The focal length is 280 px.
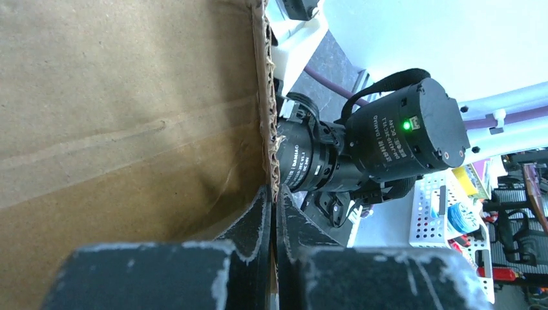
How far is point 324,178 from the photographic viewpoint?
0.658 ft

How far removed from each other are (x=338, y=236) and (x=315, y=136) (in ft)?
1.028

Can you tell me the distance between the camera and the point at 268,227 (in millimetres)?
92

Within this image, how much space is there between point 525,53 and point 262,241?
0.705m

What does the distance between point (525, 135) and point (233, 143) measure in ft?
0.724

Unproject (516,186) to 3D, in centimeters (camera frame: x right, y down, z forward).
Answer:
(259.3, 34.0, 302.0)

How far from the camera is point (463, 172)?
776 mm

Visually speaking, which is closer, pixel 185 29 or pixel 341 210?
pixel 185 29

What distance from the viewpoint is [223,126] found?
0.150 meters

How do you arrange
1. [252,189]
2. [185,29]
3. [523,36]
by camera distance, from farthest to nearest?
[523,36], [252,189], [185,29]

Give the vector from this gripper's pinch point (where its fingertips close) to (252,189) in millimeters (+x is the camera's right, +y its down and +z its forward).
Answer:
(-13, 1, 11)

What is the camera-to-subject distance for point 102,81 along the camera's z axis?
0.117 meters

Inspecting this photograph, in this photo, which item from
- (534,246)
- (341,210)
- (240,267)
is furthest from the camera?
(534,246)

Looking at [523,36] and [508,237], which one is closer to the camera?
[523,36]

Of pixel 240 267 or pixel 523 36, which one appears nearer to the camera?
pixel 240 267

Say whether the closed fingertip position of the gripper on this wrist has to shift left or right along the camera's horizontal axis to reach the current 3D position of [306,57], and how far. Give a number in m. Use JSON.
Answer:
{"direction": "right", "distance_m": 0.018}

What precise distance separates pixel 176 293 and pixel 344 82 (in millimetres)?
613

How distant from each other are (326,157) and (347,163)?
0.072ft

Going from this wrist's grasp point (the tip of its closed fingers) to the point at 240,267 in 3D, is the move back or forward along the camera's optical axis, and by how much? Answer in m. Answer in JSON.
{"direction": "back", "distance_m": 0.108}

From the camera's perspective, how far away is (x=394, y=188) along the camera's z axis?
25.2 centimetres

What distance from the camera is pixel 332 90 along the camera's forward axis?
0.528 meters

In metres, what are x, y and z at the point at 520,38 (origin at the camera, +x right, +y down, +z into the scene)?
(0.458, -0.222, 0.524)

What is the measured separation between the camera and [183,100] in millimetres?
140

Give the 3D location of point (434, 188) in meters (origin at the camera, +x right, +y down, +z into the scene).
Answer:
(0.366, 0.077, 0.651)

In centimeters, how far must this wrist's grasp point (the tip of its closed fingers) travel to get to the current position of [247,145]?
2.9

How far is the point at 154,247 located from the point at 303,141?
0.500 ft

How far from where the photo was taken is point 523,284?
10.369 ft
